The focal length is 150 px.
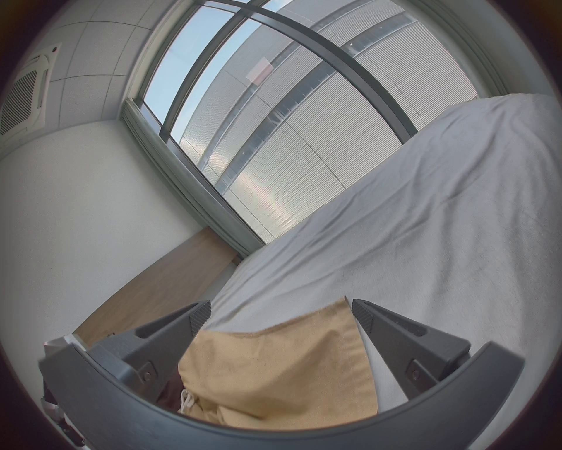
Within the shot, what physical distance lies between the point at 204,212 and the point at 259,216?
49.9 cm

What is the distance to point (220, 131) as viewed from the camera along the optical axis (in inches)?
43.27

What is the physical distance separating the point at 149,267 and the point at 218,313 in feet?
2.083

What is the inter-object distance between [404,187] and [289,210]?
0.898m

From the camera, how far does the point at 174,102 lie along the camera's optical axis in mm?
1026

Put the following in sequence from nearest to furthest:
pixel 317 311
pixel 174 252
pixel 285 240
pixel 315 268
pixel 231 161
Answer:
pixel 317 311, pixel 315 268, pixel 285 240, pixel 174 252, pixel 231 161

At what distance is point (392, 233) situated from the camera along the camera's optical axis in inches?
10.44

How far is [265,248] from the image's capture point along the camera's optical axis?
1.123 metres

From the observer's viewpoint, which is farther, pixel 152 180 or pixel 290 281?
pixel 152 180

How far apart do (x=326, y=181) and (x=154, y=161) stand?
164.2 cm

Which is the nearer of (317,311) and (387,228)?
(317,311)

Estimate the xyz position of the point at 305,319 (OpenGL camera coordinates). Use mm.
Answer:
(47, -177, -256)

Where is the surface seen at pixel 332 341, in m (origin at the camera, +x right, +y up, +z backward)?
(0.070, -0.157, -0.167)

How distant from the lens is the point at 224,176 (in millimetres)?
1278

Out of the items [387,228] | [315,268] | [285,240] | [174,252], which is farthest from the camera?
[174,252]

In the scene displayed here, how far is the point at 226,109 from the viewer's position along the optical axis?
100.6 centimetres

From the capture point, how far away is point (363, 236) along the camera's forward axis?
1.126ft

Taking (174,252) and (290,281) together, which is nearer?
(290,281)

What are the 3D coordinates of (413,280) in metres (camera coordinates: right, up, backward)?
(0.184, -0.076, -0.160)

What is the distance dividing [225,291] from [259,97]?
137.8 cm

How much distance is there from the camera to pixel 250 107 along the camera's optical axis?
956 millimetres

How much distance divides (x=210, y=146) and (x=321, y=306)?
1.444 m

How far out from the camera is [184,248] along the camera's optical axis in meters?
1.075
